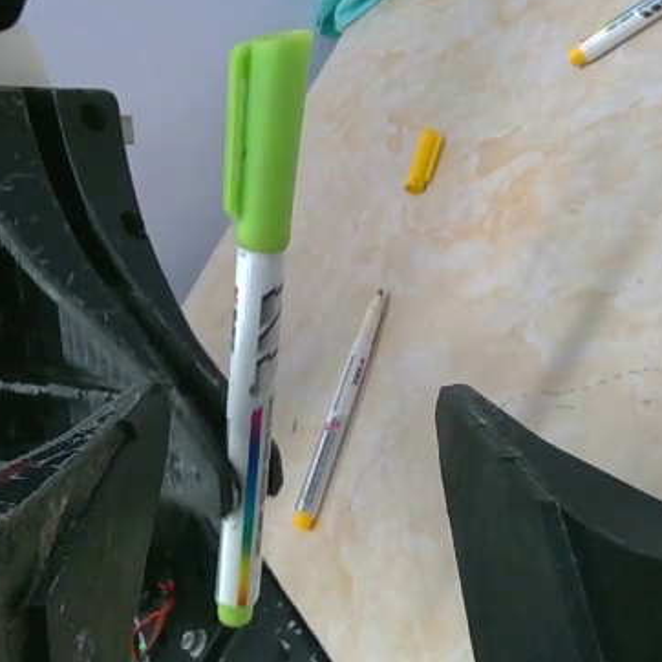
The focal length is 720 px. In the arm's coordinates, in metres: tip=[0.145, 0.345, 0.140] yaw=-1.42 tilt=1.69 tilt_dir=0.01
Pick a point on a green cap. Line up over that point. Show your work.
Green cap: at (271, 64)
Spot straight below the gripper: (645, 617)
Error right in the picture ≈ 0.045 m (measured parallel to the ground, though from here the point appears left of the landing spot)
Error up in the picture ≈ 0.028 m
Picture right, in the arm's axes = (cos(yaw), sin(yaw)) = (cos(-1.42), sin(-1.42)) = (0.150, -0.989)
Picture up, in the arm's axes = (-sin(yaw), cos(yaw)) = (0.989, 0.150)
Move = error right × picture right + error up × picture up = 0.045 × (0.150, -0.989) + 0.028 × (0.989, 0.150) = (0.034, -0.040) m
Goal = tip + move = (0.145, 0.345) + (0.034, -0.040) = (0.179, 0.305) m
Length of the move = √(0.034² + (-0.040)²) = 0.052 m
Already lined up (within 0.02 m)? 0.052 ≥ 0.02, so no
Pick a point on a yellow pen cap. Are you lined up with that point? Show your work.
Yellow pen cap: at (428, 149)
Spot straight below the gripper: (645, 617)
Error right in the picture ≈ -0.015 m
Error up in the picture ≈ 0.283 m
Picture right, in the arm's axes = (cos(yaw), sin(yaw)) = (cos(-1.42), sin(-1.42)) = (0.150, -0.989)
Picture up, in the arm's axes = (-sin(yaw), cos(yaw)) = (0.989, 0.150)
Move = error right × picture right + error up × picture up = -0.015 × (0.150, -0.989) + 0.283 × (0.989, 0.150) = (0.278, 0.057) m
Goal = tip + move = (0.145, 0.345) + (0.278, 0.057) = (0.423, 0.402) m
Length of the move = √(0.278² + 0.057²) = 0.284 m
Lined up (within 0.02 m)? 0.284 ≥ 0.02, so no
